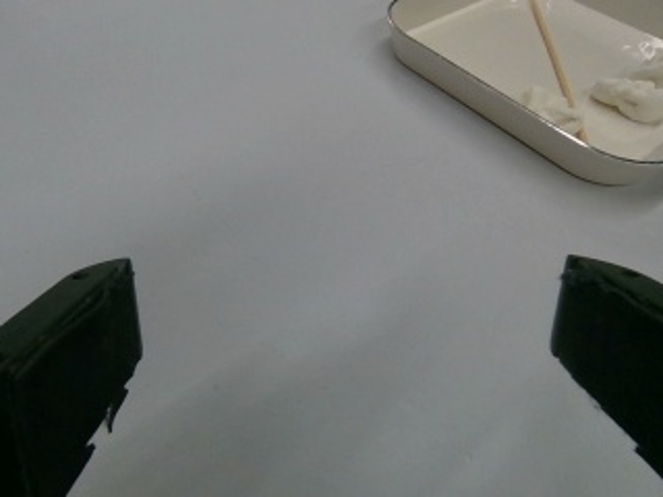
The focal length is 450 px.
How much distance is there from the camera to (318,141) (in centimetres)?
19.2

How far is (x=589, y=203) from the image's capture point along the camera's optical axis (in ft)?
0.606

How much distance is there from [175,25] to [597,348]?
0.811 ft

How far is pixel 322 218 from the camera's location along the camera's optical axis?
0.168 m

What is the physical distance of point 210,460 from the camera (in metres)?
0.116

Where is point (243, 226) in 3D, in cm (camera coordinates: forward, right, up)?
(16.2, -3.2, 0.8)

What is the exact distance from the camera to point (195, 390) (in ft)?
0.414

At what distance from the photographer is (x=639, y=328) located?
74mm

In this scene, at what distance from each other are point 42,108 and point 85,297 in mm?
164

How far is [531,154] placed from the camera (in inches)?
7.85

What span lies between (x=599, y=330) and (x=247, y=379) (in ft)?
0.292

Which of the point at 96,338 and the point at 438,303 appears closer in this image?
the point at 96,338

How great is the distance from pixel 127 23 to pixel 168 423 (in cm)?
21.6

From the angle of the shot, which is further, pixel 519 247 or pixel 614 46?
pixel 614 46

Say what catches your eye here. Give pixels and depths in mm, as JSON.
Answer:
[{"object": "lumps", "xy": [632, 94], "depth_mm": 212}, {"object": "stick", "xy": [552, 52], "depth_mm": 245}, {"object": "tray", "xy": [481, 88], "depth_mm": 197}]

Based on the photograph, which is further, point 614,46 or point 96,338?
point 614,46

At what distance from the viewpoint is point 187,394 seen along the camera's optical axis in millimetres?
125

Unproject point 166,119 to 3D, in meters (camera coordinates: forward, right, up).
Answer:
(0.193, -0.073, 0.057)
